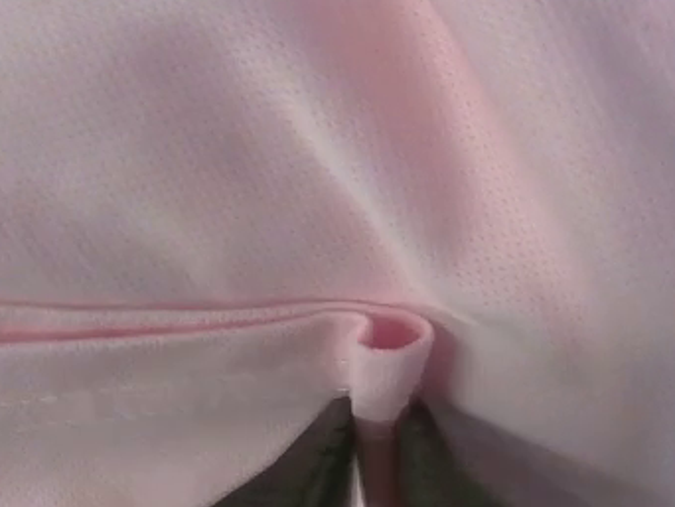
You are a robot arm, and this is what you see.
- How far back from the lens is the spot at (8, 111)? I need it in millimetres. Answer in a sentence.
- The estimated depth of the spot at (8, 111) from the camera is 122 mm.
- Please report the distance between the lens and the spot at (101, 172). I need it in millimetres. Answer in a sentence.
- The spot at (101, 172) has a depth from the camera of 123 mm.
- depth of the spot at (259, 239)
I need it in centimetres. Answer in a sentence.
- The camera is separated from the spot at (259, 239) by 12.6 cm.
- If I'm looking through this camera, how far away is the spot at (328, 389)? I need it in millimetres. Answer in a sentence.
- Along the camera's viewing axis, the spot at (328, 389) is 138 mm out.
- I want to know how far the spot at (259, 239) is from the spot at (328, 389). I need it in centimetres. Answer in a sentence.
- The vector from the spot at (259, 239) to the spot at (328, 389) has a length of 3.1 cm.
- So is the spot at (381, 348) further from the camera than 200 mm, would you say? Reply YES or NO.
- NO
